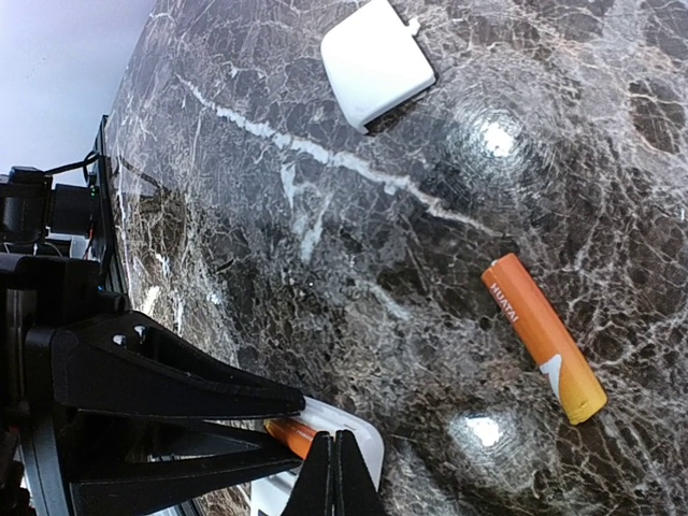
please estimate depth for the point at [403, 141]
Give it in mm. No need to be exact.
About 112 mm.
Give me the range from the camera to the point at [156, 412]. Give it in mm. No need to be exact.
About 88 mm.
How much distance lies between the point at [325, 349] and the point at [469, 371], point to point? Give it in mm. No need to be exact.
About 54 mm.
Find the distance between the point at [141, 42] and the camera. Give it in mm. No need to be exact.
About 389 mm.
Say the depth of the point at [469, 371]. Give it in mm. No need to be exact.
About 93 mm.
